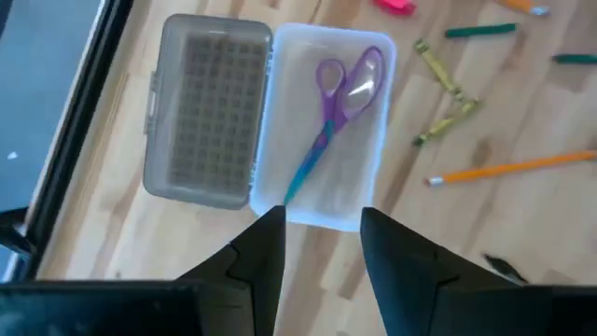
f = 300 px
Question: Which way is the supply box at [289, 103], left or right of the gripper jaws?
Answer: left

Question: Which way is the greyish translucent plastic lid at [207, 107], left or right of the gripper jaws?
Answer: left

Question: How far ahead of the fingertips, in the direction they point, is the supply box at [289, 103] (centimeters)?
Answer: 27.2

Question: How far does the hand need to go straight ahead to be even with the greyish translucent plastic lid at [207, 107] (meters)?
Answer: 0.283

